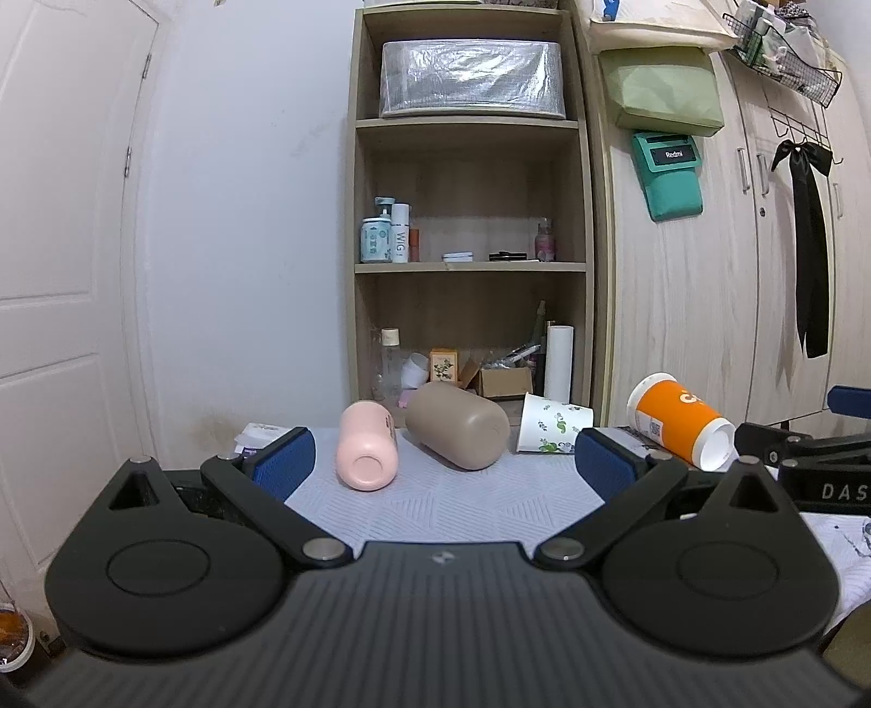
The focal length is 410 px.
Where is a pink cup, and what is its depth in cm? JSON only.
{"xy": [367, 458], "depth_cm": 34.6}
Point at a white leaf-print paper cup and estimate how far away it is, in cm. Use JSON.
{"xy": [551, 426], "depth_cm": 41.8}
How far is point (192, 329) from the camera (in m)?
1.15
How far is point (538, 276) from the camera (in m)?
1.02
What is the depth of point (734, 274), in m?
0.69
